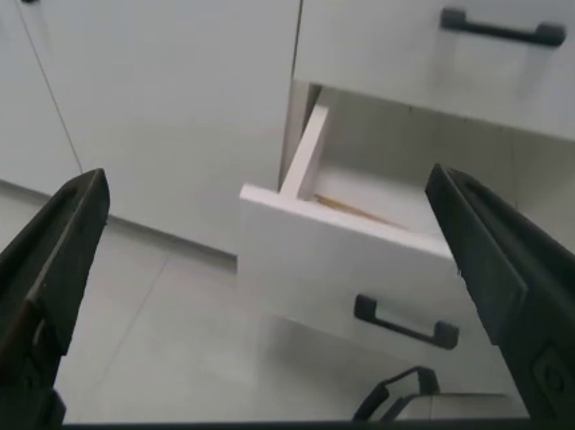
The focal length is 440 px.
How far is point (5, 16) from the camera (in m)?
0.578
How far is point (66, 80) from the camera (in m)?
0.630
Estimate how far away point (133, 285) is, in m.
0.890
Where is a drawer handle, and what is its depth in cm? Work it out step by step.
Position in the image: (547, 36)
Edges: (440, 17), (564, 37)
Size in pixels = √((564 - 440)² + (37 - 17)²) = 126 px
Actual size ≈ 10.1 cm
Distance = focal length · actual size / size in pixels = 440 · 10.1 / 126 = 35.3 cm
